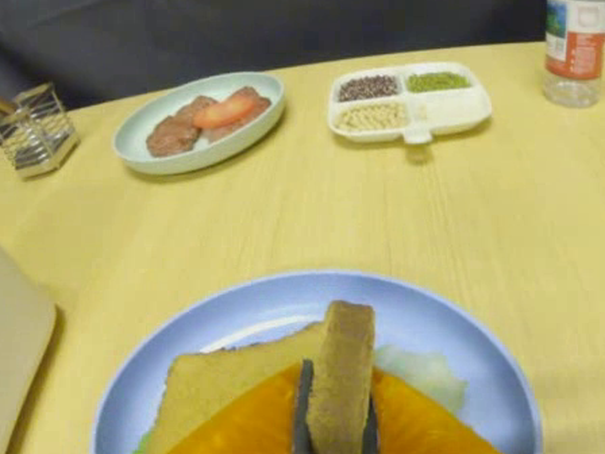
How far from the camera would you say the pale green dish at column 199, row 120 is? I'd say 18.0 inches.
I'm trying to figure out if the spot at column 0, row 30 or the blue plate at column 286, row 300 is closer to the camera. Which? the blue plate at column 286, row 300
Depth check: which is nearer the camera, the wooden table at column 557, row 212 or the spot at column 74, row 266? I'd say the wooden table at column 557, row 212.
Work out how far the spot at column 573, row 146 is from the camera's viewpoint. Somewhere near 12.4 inches.
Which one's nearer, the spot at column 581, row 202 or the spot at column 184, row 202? Going with the spot at column 581, row 202.
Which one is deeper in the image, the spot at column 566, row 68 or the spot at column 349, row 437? The more distant is the spot at column 566, row 68.
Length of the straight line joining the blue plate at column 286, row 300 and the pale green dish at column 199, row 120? It comes to 11.9 inches.
